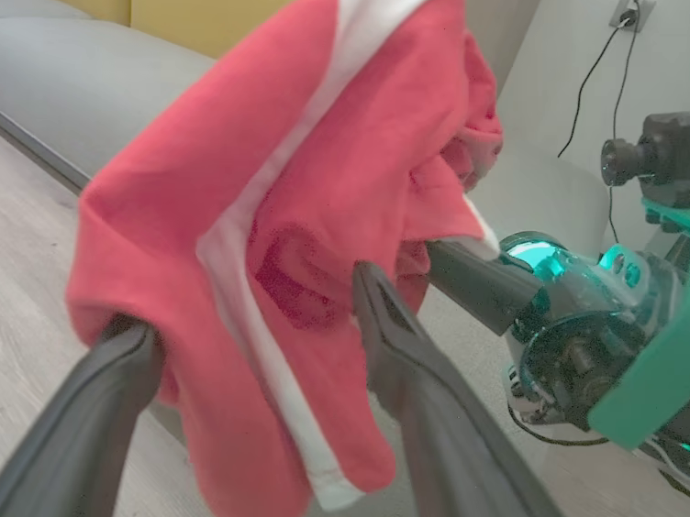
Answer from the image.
What's the z-distance of the spot at pixel (x=508, y=41) from the camera?
(a) 1.3 meters
(b) 6.4 meters
(c) 0.6 meters
(d) 2.9 meters

a

Which is the far one, the spot at pixel (x=140, y=115) or the spot at pixel (x=584, y=57)?
(a) the spot at pixel (x=584, y=57)
(b) the spot at pixel (x=140, y=115)

a

What distance is the spot at pixel (x=507, y=15) from the camera at?
(a) 4.6 meters
(b) 2.4 meters
(c) 1.2 meters

c

